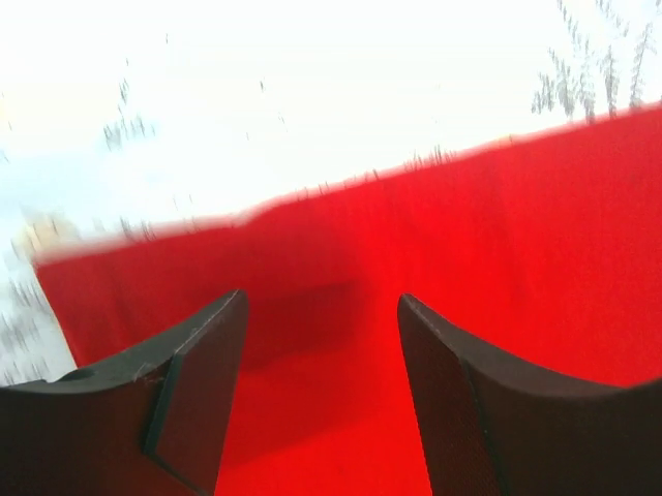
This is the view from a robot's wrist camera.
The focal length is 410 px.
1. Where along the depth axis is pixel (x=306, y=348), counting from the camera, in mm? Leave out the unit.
165
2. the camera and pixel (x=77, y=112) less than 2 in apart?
no
